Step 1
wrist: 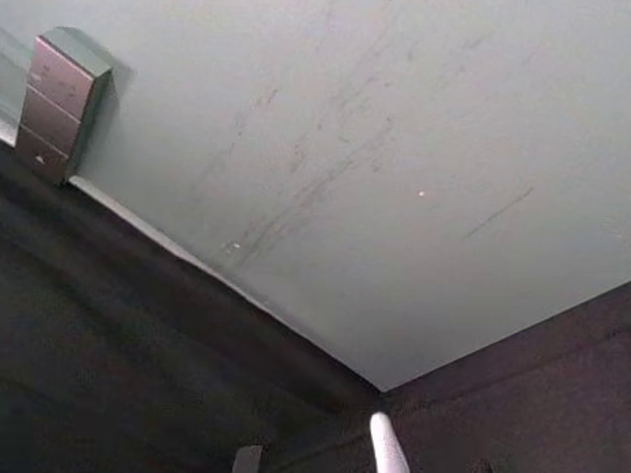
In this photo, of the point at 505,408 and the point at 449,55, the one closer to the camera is the point at 505,408.
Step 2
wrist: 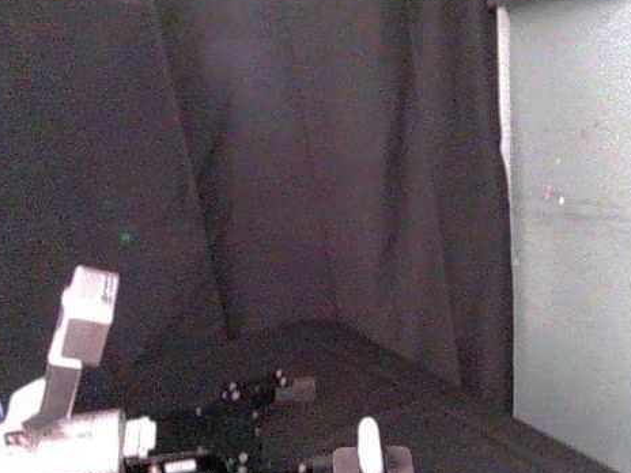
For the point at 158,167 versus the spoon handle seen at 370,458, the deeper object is the point at 158,167.
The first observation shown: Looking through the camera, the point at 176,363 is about 38.1 inches away.
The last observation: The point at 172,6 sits 29.3 inches from the camera.
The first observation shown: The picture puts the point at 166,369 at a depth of 37.8 inches.
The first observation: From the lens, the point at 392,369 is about 40.0 inches away.
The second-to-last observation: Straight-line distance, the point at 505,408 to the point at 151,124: 25.7 inches.
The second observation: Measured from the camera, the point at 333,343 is 32.4 inches away.
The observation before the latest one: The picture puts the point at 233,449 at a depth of 38.4 inches.
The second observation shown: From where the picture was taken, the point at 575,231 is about 31.5 inches away.
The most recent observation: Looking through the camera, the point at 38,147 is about 28.6 inches away.
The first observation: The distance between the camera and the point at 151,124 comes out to 32.3 inches.
